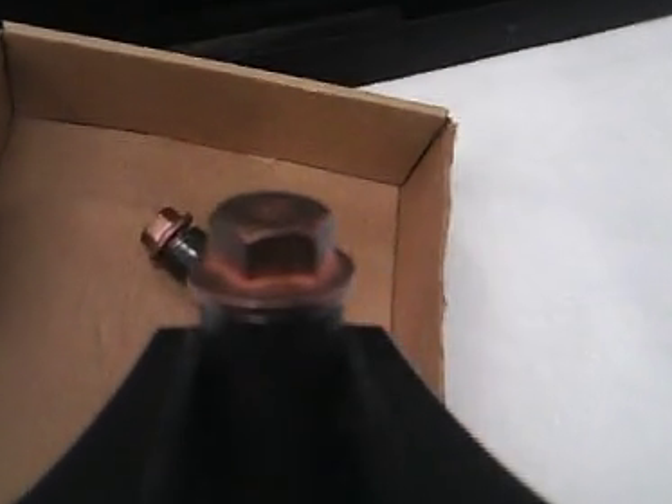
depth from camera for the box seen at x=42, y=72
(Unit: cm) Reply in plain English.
The box seen at x=42, y=72 is at a depth of 26.9 cm.
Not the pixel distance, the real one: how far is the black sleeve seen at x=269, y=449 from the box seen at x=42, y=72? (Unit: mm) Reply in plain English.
As the crow flies, the black sleeve seen at x=269, y=449 to the box seen at x=42, y=72 is 200 mm.
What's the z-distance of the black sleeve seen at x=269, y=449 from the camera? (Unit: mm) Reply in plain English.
The z-distance from the camera to the black sleeve seen at x=269, y=449 is 106 mm.
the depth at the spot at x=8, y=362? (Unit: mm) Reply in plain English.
The spot at x=8, y=362 has a depth from the camera of 263 mm.
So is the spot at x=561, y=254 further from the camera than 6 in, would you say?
Yes.
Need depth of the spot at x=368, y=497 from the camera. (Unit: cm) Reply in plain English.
The distance from the camera to the spot at x=368, y=497 is 9.6 cm.
